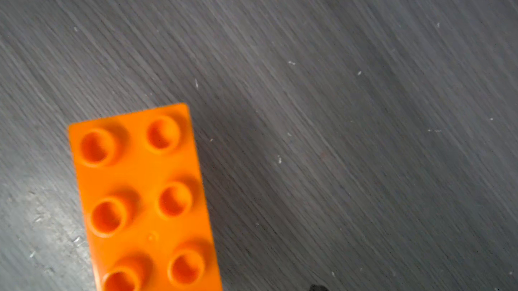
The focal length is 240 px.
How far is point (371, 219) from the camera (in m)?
0.14
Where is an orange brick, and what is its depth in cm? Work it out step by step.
Position in the image: (149, 232)
Edge pixels: (90, 251), (211, 229)
Size in the image = √((211 − 90)² + (251 − 229)²) = 123 px
Physical size ≈ 3.0 cm
Distance from the camera = focal length × physical size / size in the image = 240 × 3.0 / 123 = 5.9 cm
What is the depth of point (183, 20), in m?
0.13
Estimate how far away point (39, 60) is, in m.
0.12
